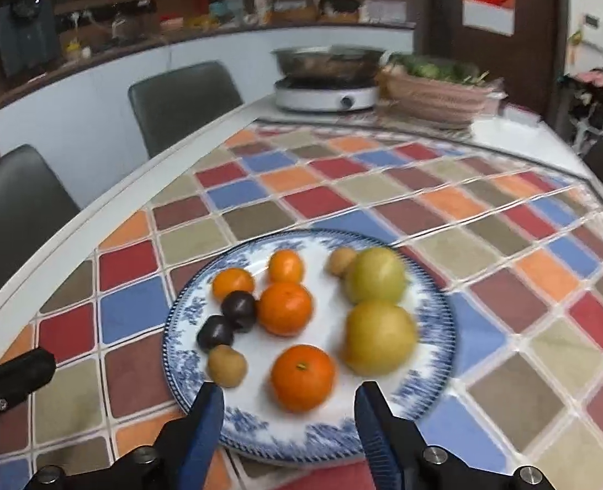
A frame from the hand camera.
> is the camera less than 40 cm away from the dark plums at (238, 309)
Yes
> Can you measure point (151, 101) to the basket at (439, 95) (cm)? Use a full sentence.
The distance of point (151, 101) from the basket at (439, 95) is about 67.4 cm.
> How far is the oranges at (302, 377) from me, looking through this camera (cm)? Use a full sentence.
The oranges at (302, 377) lies at roughly 18.1 cm from the camera.
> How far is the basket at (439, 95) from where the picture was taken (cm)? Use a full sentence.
In this image, the depth of the basket at (439, 95) is roughly 58.4 cm.
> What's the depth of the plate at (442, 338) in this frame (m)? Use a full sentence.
Looking through the camera, the plate at (442, 338) is about 0.220 m away.
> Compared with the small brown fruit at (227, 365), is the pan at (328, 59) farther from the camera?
Yes
